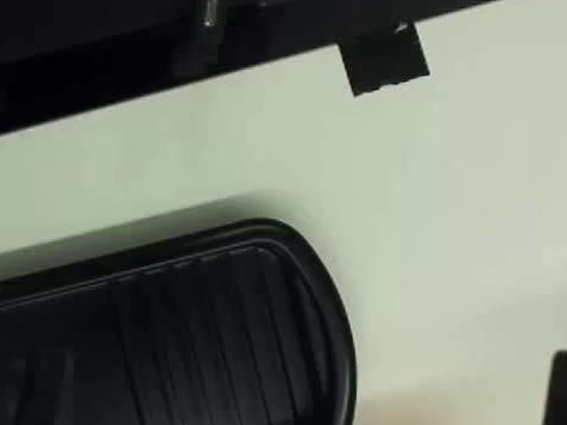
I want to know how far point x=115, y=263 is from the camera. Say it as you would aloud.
fifty-one centimetres
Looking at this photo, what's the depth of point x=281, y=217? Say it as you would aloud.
fifty-six centimetres
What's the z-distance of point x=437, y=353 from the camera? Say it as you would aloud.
fifty-seven centimetres
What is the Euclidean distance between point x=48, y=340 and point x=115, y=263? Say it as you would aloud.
seven centimetres
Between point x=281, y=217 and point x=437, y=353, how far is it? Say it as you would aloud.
thirteen centimetres
